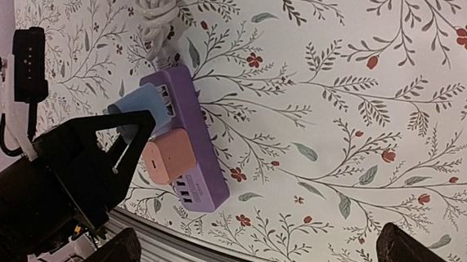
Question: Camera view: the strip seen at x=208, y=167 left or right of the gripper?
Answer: left

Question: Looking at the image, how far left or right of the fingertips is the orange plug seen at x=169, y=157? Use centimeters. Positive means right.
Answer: -7.7

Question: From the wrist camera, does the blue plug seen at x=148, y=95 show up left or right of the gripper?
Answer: left

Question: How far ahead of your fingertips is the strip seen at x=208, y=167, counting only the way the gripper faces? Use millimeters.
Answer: 166

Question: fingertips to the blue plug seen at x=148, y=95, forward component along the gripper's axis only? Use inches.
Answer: 6.0

